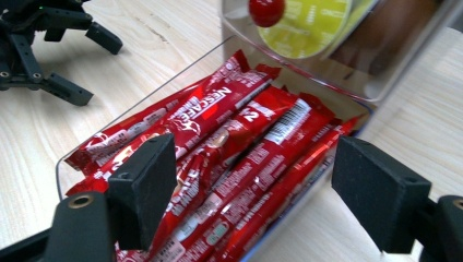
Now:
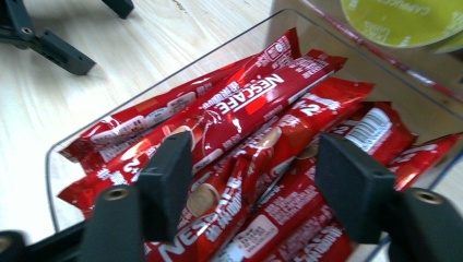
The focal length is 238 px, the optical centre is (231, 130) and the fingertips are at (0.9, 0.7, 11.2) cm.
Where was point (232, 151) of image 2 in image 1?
[195, 149]
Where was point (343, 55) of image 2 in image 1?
[278, 66]
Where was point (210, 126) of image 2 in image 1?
[174, 131]
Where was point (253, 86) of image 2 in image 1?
[208, 98]
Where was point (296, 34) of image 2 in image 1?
[243, 54]
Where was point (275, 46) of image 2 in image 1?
[226, 65]
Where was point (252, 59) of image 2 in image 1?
[209, 77]
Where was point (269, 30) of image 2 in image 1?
[224, 51]
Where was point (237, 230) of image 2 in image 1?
[196, 207]
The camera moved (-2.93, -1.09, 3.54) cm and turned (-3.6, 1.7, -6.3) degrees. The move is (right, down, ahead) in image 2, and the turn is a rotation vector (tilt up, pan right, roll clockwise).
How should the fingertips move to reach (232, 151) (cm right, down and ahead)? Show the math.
In image 1: (195, 149)
Lens distortion: small
Without the rotation = (195, 149) rotated by (3.6, -1.7, 6.3) degrees = (187, 130)
Shift in x = 187 - 232 = -45 px
Pixels from centre = 187 - 231 = -44 px
Depth = (focal length * move right - pixels from centre * move ahead) / shift = (238 * (-2.93) - (-44) * 3.54) / (-45) = (-697.34 - (-155.76)) / (-45) = -541.58 / (-45) = 12.0 cm
Right of the camera = (x - centre x) * depth / focal length = (232 - 231) * 12.0 / 238 = 0.1 cm
Down from the camera = (y - centre y) * depth / focal length = (151 - 130) * 12.0 / 238 = 1.1 cm
Offset = (right, down, depth) - fingertips = (0.1, 1.1, 12.0) - (0.9, 0.7, 11.2) = (-0.8, 0.4, 0.8) cm
Would closing now pinch that exact spot? maybe
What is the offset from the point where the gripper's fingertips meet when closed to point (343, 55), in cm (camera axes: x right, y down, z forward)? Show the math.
In image 1: (278, 66)
Lens distortion: small
Without the rotation = (278, 66) rotated by (3.6, -1.7, 6.3) degrees = (279, 55)
Shift in x = 279 - 343 = -64 px
Pixels from centre = 279 - 231 = 48 px
Depth = (focal length * move right - pixels from centre * move ahead) / shift = (238 * (-2.93) - 48 * 3.54) / (-64) = (-697.34 - 169.92) / (-64) = -867.26 / (-64) = 13.6 cm
Right of the camera = (x - centre x) * depth / focal length = (343 - 231) * 13.6 / 238 = 6.4 cm
Down from the camera = (y - centre y) * depth / focal length = (55 - 130) * 13.6 / 238 = -4.3 cm
Offset = (right, down, depth) - fingertips = (6.4, -4.3, 13.6) - (0.9, 0.7, 11.2) = (5.5, -5.0, 2.4) cm
Would closing now pinch that exact spot? no
